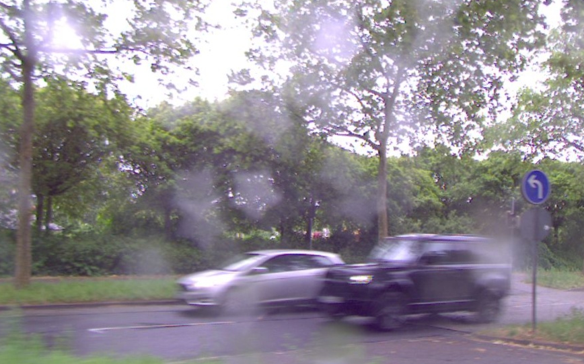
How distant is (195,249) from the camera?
81.4ft

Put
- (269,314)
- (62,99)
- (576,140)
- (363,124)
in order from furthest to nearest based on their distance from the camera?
(576,140) > (363,124) > (62,99) > (269,314)

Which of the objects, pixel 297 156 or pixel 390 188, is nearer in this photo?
pixel 297 156

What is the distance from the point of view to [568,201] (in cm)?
3765

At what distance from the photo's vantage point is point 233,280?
602 inches

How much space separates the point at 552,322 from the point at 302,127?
14.7 meters

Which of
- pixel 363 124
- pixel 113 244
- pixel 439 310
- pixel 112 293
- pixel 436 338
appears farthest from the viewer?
pixel 363 124

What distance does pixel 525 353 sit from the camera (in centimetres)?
947

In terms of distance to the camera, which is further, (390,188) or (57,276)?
(390,188)

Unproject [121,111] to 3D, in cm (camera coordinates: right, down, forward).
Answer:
(-544, -213, 2168)

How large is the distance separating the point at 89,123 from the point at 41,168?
6.63 metres

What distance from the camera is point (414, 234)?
3170cm

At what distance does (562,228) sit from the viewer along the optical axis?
148 ft

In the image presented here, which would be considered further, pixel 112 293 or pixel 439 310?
pixel 112 293

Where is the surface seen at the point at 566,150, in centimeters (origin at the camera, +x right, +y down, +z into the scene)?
(1311, -144, 3177)

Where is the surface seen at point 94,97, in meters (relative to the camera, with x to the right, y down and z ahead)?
(-7.01, -2.85, 24.12)

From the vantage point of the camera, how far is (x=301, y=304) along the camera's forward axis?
1620cm

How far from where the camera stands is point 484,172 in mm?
31362

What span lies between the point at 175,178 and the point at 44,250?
5497 millimetres

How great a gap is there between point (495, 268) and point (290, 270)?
5.56 m

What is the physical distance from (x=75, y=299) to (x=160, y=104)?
12.5 metres

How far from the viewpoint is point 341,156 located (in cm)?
2587

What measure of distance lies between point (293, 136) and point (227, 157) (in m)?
2.97
